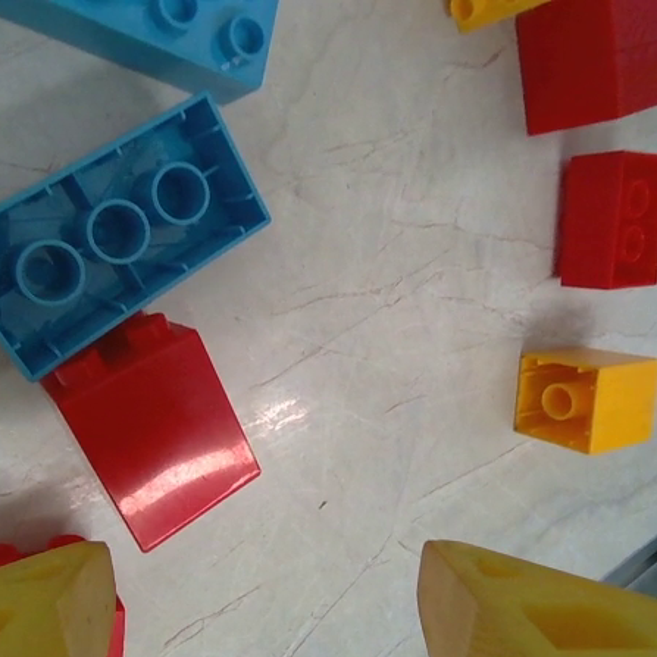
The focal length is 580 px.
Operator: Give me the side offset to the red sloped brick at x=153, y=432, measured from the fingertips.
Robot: 2.3 centimeters left to line up with the red sloped brick at x=153, y=432.
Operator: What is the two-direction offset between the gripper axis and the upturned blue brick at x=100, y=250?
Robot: To center the upturned blue brick at x=100, y=250 on the tool axis, the gripper moves 3.4 centimeters left and 3.9 centimeters up.
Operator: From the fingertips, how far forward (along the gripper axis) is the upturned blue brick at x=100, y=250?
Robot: 5.1 centimeters in the pointing direction.
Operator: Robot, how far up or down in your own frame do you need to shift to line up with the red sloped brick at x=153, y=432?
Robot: That's 0.6 centimeters up, gripper frame.
